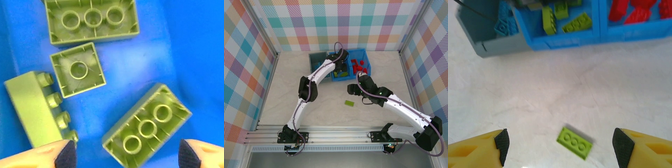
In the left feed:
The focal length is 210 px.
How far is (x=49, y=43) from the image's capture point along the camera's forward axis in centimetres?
16.6

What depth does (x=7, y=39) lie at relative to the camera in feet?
0.532

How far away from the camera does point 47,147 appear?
0.084 meters

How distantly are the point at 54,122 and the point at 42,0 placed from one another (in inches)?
3.43

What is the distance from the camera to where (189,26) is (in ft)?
0.440

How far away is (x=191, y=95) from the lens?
0.154 meters

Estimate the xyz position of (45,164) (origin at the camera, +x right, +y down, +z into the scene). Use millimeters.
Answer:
(-21, 26, 70)

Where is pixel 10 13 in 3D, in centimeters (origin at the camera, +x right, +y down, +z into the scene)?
(-7.9, -5.5, 16.3)

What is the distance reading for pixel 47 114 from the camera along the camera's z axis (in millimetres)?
137

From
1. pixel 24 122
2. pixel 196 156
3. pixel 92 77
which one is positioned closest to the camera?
pixel 196 156

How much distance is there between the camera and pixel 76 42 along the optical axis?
0.487ft

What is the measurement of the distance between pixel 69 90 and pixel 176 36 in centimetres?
9.2

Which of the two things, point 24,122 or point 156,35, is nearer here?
point 24,122

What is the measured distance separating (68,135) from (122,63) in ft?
0.226

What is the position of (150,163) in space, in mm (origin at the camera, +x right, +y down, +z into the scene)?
(33, 66, 176)

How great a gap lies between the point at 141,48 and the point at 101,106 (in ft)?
0.190

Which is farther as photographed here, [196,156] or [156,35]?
[156,35]

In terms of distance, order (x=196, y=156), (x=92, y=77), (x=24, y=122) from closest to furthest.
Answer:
1. (x=196, y=156)
2. (x=24, y=122)
3. (x=92, y=77)

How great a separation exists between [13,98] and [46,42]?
53mm

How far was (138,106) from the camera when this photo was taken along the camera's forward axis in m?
0.155

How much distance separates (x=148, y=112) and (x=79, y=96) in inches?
2.23

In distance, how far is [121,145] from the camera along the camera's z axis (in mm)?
157

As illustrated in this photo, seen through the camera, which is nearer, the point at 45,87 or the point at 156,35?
the point at 45,87
